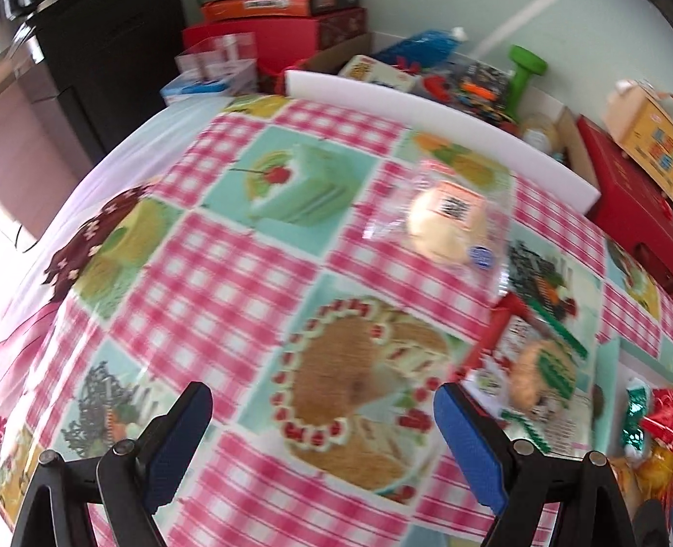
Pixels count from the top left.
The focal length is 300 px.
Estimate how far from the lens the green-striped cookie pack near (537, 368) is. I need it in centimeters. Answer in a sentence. The estimated depth of the green-striped cookie pack near (537, 368) from the camera is 13.5 centimeters.
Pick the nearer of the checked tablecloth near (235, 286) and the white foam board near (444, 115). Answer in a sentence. Looking at the checked tablecloth near (235, 286) and the white foam board near (444, 115), what sits nearer the lens is the checked tablecloth.
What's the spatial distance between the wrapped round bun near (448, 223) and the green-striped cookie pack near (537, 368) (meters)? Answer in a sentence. The straight-line distance between the wrapped round bun near (448, 223) and the green-striped cookie pack near (537, 368) is 0.104 meters.
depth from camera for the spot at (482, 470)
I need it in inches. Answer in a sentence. The spot at (482, 470) sits 2.6 inches from the camera.
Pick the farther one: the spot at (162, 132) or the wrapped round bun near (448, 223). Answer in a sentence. When the spot at (162, 132) and the wrapped round bun near (448, 223) are compared by camera distance, the farther is the spot at (162, 132).
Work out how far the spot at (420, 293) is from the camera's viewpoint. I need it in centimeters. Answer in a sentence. The depth of the spot at (420, 293) is 20.4 centimeters.
